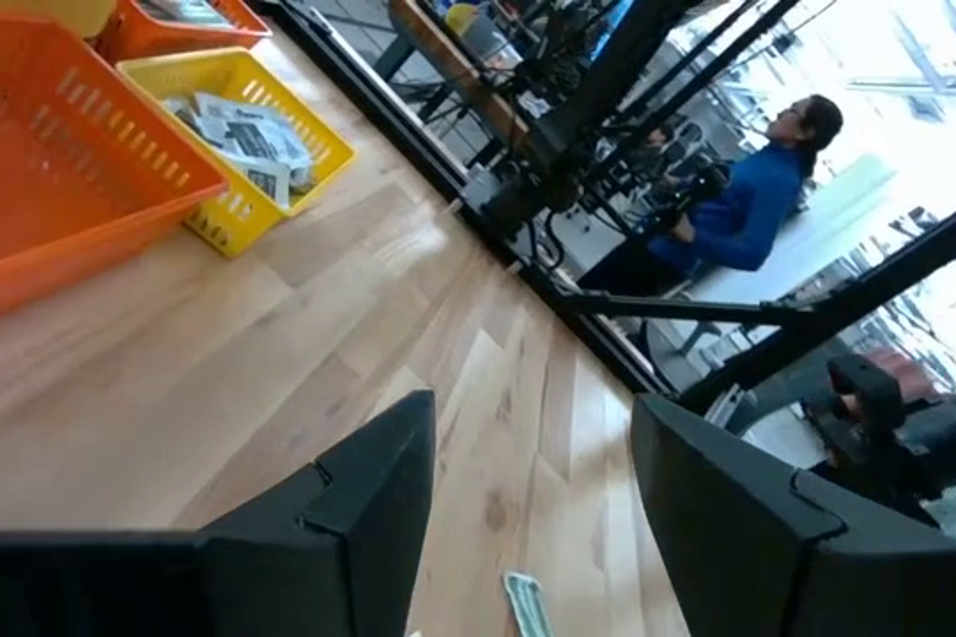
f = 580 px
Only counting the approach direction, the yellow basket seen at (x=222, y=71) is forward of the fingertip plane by 34.1 cm.
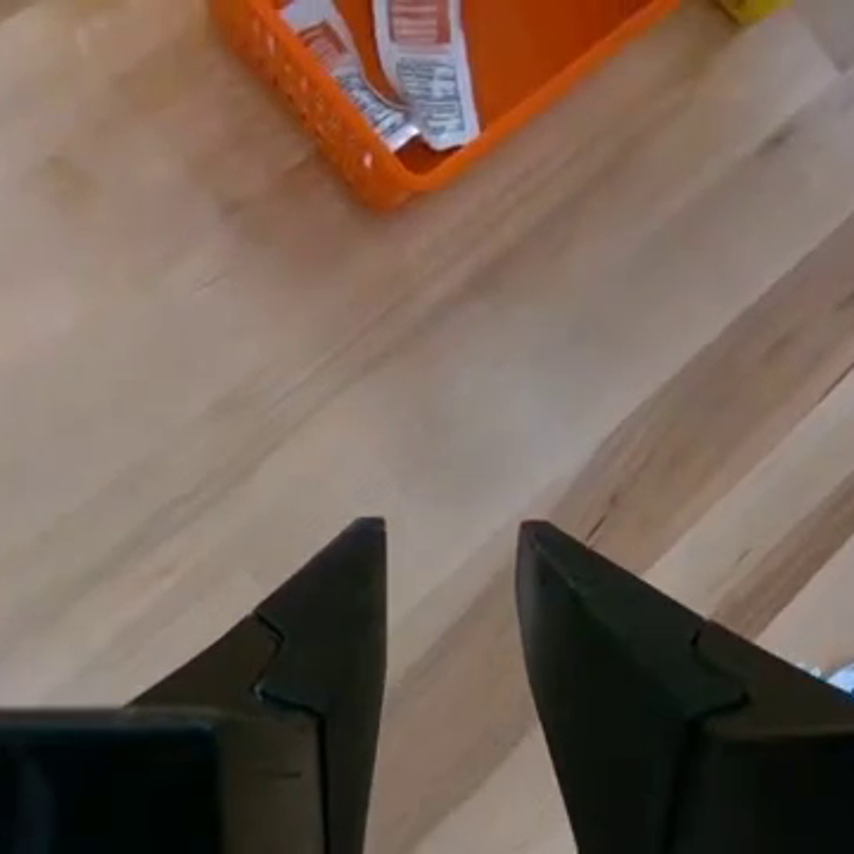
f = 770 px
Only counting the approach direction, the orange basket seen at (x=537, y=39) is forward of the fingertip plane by 21.1 cm.
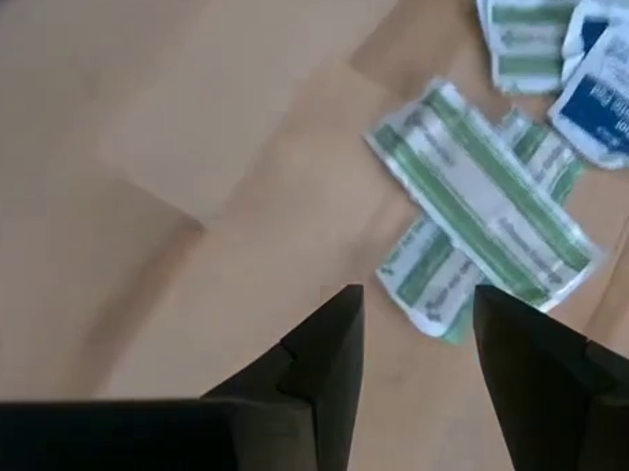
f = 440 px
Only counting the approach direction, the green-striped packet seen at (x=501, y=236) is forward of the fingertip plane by 4.2 cm.
